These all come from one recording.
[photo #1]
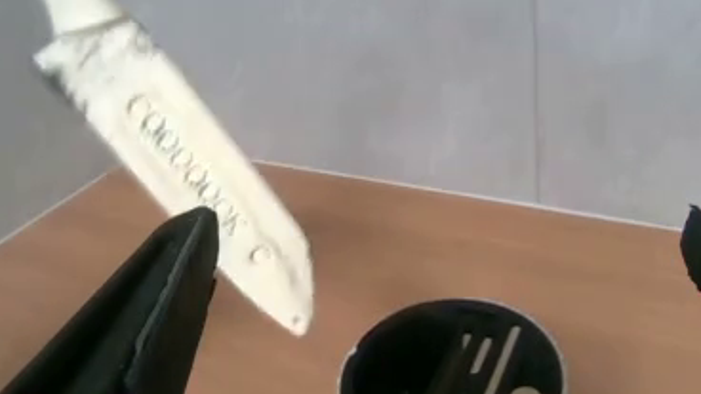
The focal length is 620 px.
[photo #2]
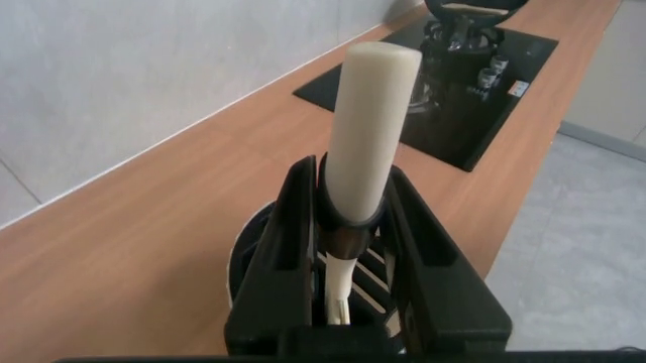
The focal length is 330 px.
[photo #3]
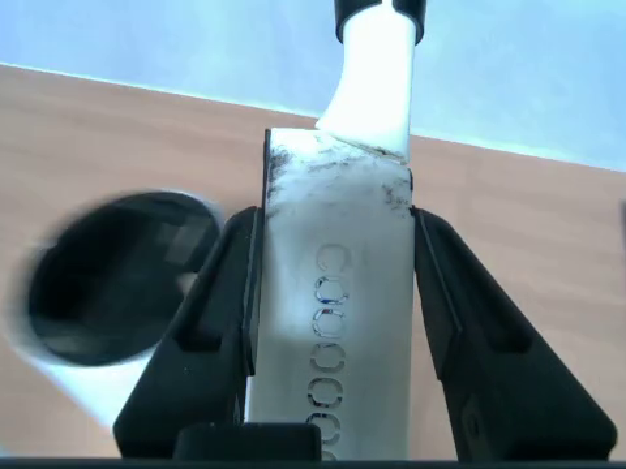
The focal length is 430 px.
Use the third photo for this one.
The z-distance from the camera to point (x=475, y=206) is 60 cm.
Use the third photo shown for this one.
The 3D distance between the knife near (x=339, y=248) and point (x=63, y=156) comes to 79 cm.
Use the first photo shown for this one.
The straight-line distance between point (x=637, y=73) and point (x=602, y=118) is 7 cm.
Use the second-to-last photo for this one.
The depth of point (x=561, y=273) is 130 cm.
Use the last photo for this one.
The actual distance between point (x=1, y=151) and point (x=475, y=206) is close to 84 cm.
